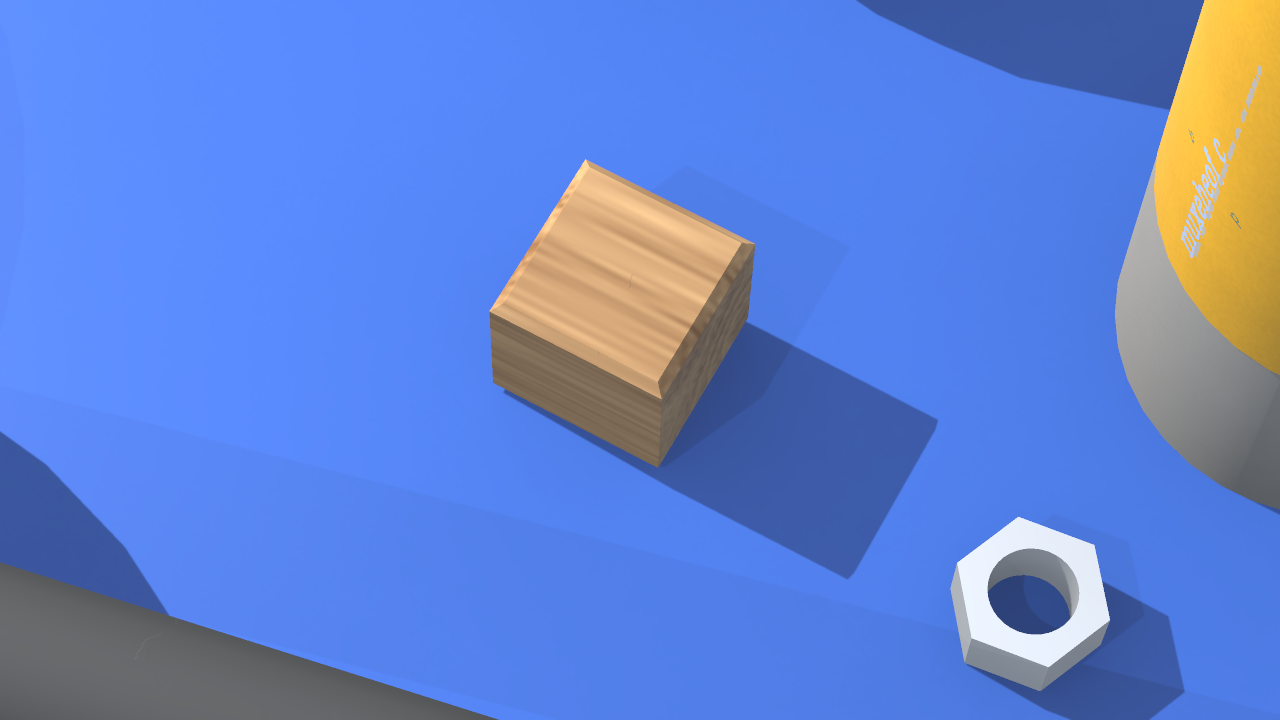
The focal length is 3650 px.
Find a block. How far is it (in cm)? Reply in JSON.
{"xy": [621, 312], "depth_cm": 49.8}
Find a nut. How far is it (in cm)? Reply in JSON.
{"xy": [1047, 564], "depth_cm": 50.6}
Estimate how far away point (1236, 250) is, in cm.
46.4
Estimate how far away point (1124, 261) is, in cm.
52.4
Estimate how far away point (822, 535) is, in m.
0.514
